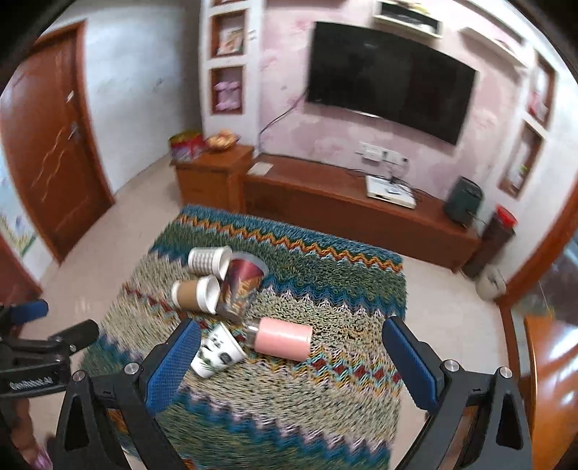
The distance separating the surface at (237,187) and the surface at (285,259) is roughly 40.9 inches.
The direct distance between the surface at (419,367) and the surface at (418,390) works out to 0.4 inches.
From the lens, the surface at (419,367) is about 2.8 inches away.
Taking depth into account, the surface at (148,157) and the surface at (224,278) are 97.8 inches apart.
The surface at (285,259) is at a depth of 20.1 inches.
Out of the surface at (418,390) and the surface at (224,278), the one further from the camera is the surface at (224,278).
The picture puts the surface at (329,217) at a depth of 54.5 inches.
